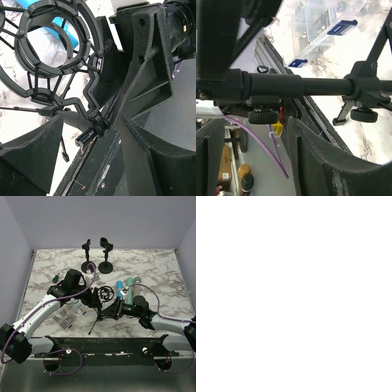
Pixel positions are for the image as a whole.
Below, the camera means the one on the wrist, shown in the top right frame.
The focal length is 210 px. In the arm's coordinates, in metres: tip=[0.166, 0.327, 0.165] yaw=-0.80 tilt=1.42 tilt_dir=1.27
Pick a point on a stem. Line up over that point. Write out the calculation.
Stem: at (305, 86)
Where the gripper would land: (362, 123)
Error right in the image ≈ 0.008 m (as if seen from straight overhead; perspective puts the point's pixel left of the landing spot)
Error up in the image ≈ 0.027 m
Image right, in the arm's axes = (cos(yaw), sin(yaw)) = (cos(-0.80), sin(-0.80)) = (0.697, -0.717)
Image up, in the arm's axes = (-sin(yaw), cos(yaw)) = (0.717, 0.697)
Move = error right · image right + error up · image up = 0.008 · (0.697, -0.717) + 0.027 · (0.717, 0.697) = (0.025, 0.013) m
New position = tip + move = (0.166, 0.327) + (0.025, 0.013) = (0.191, 0.340) m
Length of the move = √(0.025² + 0.013²) = 0.028 m
Lined up before the move (within 0.02 m)? 0.028 ≥ 0.02, so no
